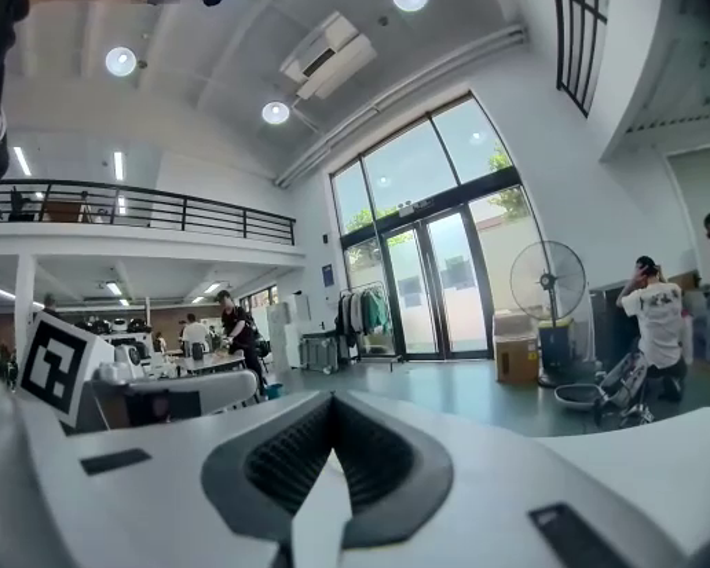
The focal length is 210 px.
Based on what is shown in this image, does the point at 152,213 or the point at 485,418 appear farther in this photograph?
the point at 152,213

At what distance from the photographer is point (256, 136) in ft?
14.28

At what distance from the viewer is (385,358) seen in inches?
158.37

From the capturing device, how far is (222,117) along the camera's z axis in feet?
11.36

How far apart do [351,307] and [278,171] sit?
4.42 metres

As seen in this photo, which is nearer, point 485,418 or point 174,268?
point 485,418

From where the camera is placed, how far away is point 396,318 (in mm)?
3877

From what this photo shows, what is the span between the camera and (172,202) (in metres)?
3.07

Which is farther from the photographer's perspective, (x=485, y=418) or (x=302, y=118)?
(x=302, y=118)

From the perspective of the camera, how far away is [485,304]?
3014mm

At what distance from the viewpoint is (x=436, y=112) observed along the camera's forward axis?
336.5 centimetres

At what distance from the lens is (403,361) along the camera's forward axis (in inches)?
148.53

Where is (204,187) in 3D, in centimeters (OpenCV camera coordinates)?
(-328.8, -217.1, 365.5)

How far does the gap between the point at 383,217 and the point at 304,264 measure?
2.23m

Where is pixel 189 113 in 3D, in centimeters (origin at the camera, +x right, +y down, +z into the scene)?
(-360.9, -391.0, 299.8)

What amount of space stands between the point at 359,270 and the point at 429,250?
151.5 cm

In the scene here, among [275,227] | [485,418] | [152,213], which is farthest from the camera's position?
[275,227]

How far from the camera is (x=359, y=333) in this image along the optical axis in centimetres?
381.8

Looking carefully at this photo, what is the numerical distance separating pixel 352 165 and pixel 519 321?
4545mm

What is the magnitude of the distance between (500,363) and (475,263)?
5.239ft

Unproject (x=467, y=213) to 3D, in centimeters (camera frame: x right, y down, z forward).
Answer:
(186.9, -115.1, 318.4)

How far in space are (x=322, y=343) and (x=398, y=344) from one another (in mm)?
1457

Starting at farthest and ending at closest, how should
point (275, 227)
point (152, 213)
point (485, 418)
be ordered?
1. point (275, 227)
2. point (152, 213)
3. point (485, 418)
